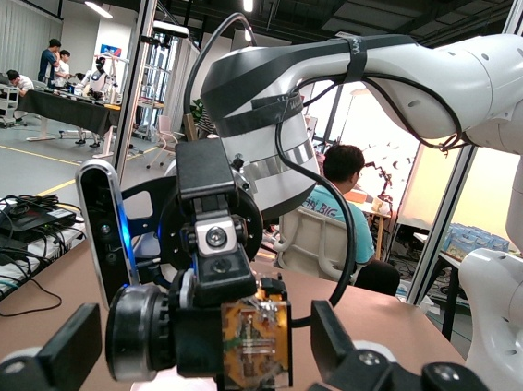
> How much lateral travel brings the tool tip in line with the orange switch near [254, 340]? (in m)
0.021 m right
